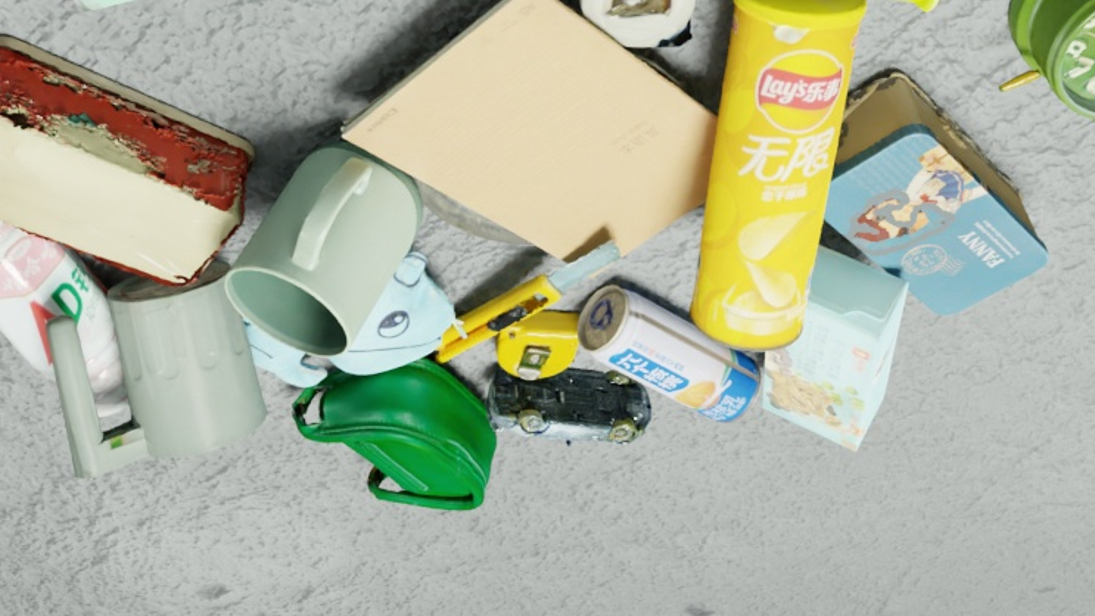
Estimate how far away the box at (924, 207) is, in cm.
85.0
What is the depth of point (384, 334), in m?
0.877
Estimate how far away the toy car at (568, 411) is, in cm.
97.9
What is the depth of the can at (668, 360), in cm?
94.5
